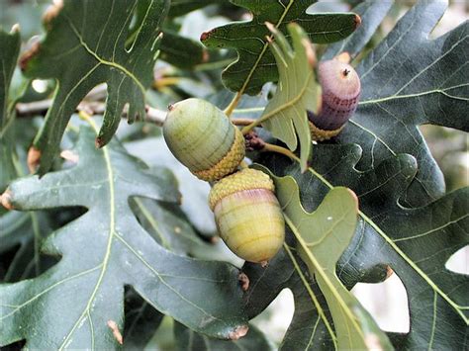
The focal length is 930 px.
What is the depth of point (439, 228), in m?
0.290
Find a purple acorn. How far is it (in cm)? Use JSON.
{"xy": [334, 98], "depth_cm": 28.4}
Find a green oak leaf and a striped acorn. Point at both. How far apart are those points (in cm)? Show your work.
Green oak leaf: at (292, 91), depth ≈ 27.0 cm
Striped acorn: at (248, 215), depth ≈ 27.8 cm
Offset across the image ≈ 3.8 cm
Depth offset = 27.8 - 27.0 = 0.8 cm
Straight-line distance = √(offset across the image² + depth offset²) = √(3.8² + 0.8²) = 3.9 cm
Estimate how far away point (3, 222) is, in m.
0.411
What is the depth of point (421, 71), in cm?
31.5
